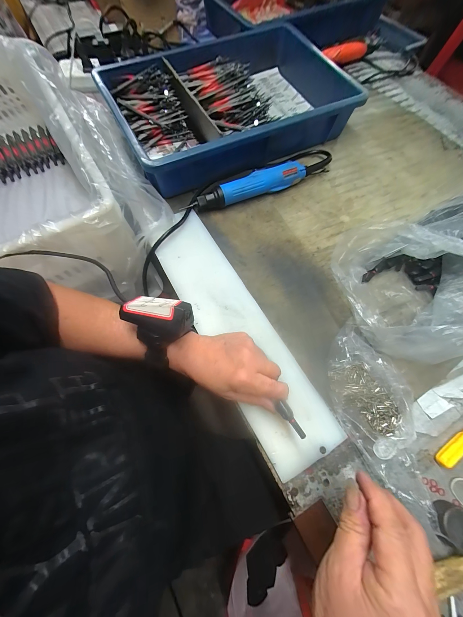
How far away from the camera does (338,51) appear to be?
514 millimetres

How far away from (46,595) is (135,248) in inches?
13.57

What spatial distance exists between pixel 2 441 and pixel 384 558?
0.802 feet

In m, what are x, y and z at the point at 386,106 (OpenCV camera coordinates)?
(0.357, -0.466, 0.514)

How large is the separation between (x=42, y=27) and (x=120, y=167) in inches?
27.99

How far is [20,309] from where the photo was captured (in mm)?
194

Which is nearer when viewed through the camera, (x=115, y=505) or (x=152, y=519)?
(x=115, y=505)

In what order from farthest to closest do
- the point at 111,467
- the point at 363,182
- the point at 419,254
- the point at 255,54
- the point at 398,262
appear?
the point at 255,54 > the point at 363,182 > the point at 398,262 > the point at 419,254 > the point at 111,467

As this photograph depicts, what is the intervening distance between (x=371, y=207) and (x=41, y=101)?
56.8 centimetres

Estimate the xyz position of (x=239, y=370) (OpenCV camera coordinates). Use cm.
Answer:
(0.7, 6.0, 21.4)

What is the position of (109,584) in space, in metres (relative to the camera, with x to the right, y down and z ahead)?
(-0.080, 0.182, 0.147)

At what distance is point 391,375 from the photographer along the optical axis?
28.1 centimetres

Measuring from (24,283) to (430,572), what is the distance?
38.6 cm

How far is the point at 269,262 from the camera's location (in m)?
0.359

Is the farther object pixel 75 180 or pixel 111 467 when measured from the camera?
pixel 75 180

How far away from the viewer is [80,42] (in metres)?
0.457

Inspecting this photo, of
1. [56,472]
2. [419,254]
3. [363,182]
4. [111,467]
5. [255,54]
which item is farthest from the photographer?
[255,54]

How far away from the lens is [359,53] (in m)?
0.547

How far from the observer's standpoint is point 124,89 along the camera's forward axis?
41.9 centimetres

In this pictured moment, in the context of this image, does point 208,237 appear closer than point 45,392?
No

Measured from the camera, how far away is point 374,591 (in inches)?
5.36

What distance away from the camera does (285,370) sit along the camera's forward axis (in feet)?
0.957

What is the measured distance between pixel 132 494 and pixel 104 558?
0.038 metres
